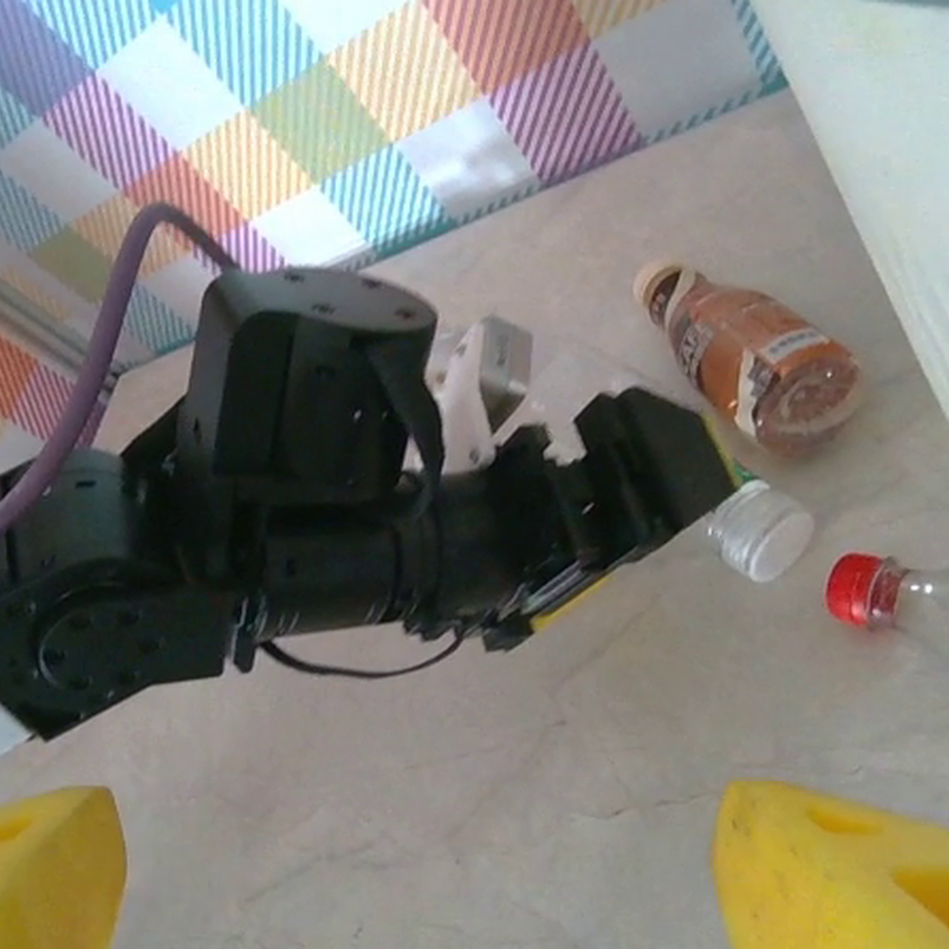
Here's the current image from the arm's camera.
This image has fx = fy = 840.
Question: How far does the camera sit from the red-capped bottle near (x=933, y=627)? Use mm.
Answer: Approximately 346 mm.

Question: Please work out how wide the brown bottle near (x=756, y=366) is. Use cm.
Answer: Approximately 5.6 cm.

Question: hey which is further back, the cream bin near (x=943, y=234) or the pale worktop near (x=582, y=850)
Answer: The pale worktop.

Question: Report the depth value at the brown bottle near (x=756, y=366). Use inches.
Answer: Approximately 15.2 in.

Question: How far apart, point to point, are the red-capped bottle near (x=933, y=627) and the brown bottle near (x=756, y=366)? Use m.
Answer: Approximately 0.135 m.

